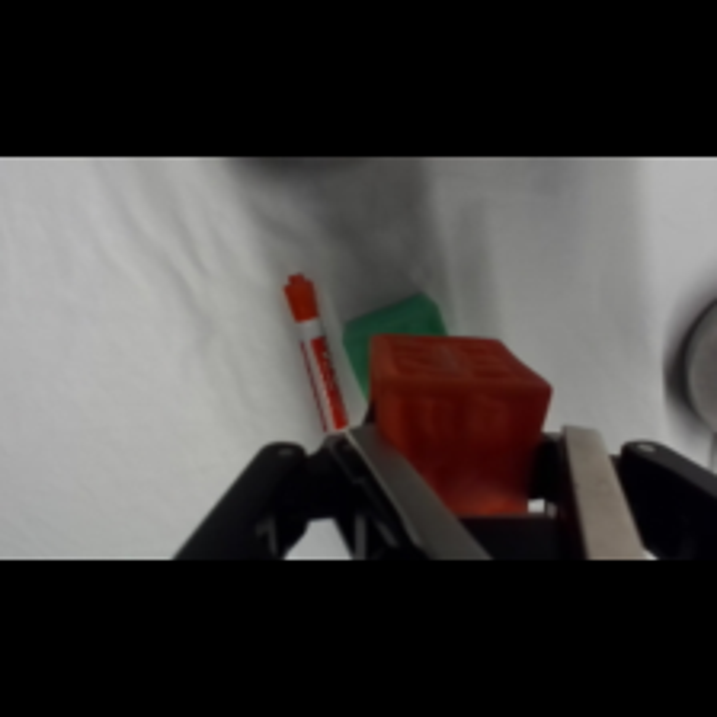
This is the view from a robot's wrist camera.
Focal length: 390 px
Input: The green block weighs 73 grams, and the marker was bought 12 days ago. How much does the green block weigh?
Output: 73 grams
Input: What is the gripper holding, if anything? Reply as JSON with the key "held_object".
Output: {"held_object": "red cube"}
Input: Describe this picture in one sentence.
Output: A gripper holds a red cube above a white surface, with a green block and a red-and-white marker nearby.
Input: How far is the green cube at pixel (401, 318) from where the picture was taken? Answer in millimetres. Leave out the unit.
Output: 213
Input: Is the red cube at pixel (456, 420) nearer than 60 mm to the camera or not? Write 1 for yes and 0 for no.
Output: 0
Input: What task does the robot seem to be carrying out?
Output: It seems to be picking up or placing a block.
